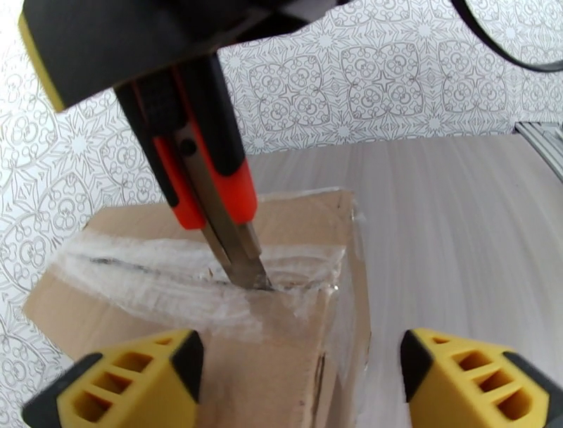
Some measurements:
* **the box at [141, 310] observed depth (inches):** 4.9
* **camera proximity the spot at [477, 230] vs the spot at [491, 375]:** spot at [491, 375]
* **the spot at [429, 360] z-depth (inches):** 2.8
